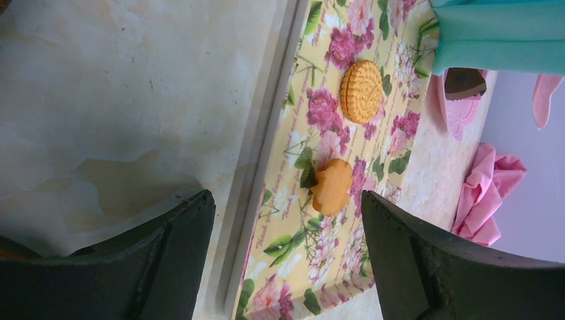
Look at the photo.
From the camera's point of view, how much farther is the spot at <441, 99> than the spot at <189, 203>? -> around 24.4 centimetres
At what distance from the camera does the spot at <214, 179> appear? -> around 15.4 centimetres
How far off is the spot at <235, 307> from whoever took this picture? -> around 17.0 centimetres
Check whether the distance from the camera to the spot at <138, 183> exceeds 30 centimetres. -> no
